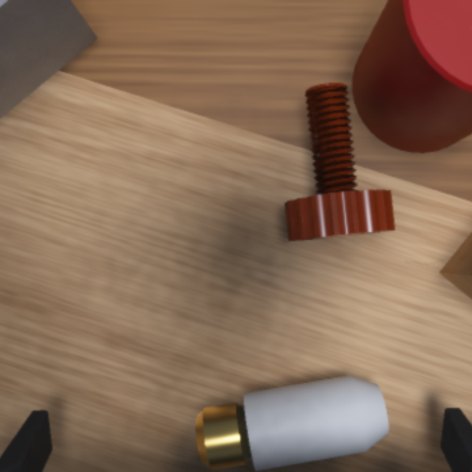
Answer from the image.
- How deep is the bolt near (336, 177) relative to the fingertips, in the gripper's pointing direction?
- 23mm
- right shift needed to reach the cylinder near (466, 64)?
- yes
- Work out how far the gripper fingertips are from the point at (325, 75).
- 103mm
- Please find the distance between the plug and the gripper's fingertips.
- 12mm
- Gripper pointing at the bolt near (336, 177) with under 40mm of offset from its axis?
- no
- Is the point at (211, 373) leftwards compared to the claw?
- yes
